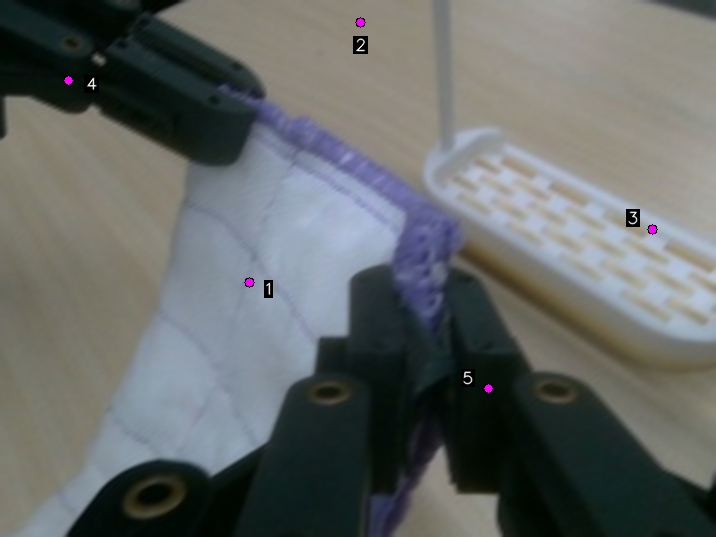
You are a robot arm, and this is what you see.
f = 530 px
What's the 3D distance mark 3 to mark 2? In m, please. Roughly 0.294 metres
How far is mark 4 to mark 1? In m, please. Roughly 0.068 metres
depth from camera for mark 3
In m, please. Roughly 0.246 metres
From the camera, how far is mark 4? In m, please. Roughly 0.132 metres
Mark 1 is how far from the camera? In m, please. Roughly 0.144 metres
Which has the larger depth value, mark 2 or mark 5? Mark 2
